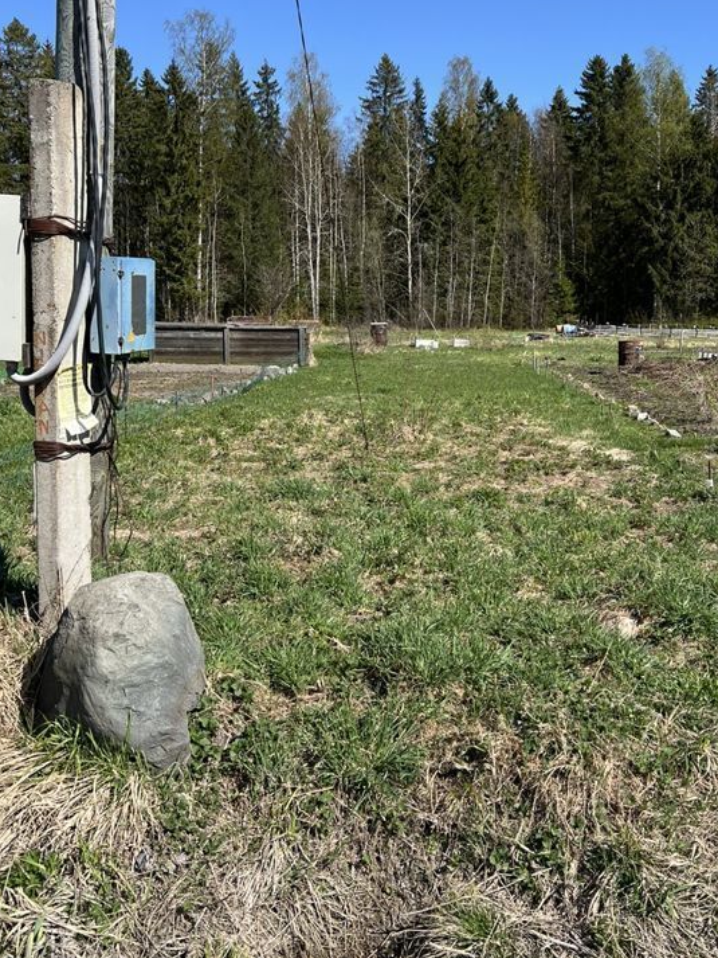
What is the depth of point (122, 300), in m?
3.02
